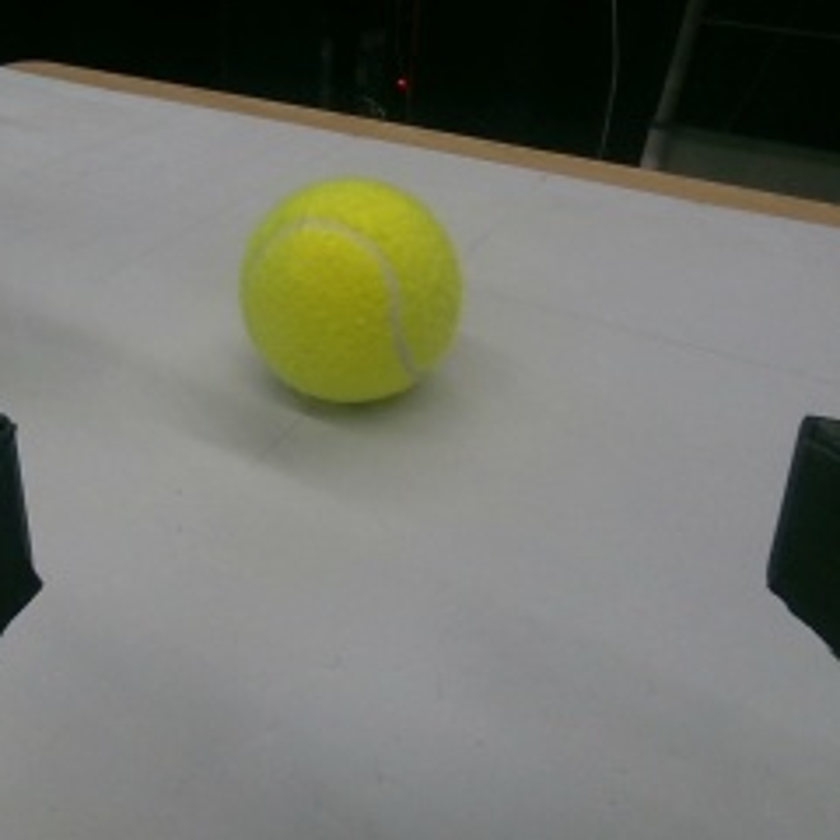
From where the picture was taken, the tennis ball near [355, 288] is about 201 mm away.
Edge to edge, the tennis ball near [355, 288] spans 62 mm.
